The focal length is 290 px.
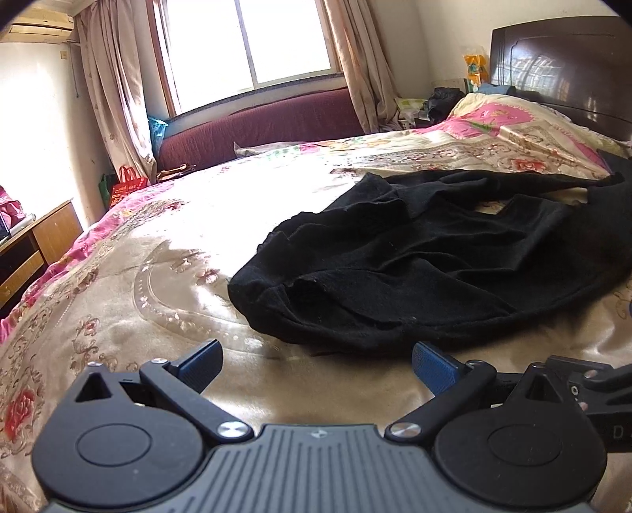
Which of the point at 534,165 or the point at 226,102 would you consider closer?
the point at 534,165

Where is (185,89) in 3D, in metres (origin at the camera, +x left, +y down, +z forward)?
(1.097, -1.550, 1.895)

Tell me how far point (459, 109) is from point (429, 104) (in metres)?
0.26

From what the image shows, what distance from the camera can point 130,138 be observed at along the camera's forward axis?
173.8 centimetres

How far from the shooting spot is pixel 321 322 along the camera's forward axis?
0.23 m

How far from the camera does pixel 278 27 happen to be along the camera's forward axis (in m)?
1.74

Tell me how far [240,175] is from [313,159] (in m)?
0.24

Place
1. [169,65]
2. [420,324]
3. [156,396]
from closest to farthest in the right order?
[156,396] → [420,324] → [169,65]

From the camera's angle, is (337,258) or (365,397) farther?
(337,258)

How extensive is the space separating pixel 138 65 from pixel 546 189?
2.71 meters

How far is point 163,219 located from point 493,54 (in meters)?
1.73

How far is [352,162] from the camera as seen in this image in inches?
29.31

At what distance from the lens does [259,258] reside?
0.27 metres

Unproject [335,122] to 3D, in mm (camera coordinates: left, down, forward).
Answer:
(-126, -1135, 1957)

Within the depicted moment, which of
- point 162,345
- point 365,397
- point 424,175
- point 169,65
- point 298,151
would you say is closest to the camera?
point 365,397

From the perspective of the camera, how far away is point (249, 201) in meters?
0.61

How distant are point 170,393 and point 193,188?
3.160 feet

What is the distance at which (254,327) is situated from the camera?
211 mm

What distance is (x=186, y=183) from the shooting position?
105.8 cm

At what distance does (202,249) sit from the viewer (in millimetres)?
424

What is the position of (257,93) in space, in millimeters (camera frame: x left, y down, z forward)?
(469, -1423, 1935)

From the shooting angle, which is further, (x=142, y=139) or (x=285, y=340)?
(x=142, y=139)

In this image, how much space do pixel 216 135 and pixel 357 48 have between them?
1.26m
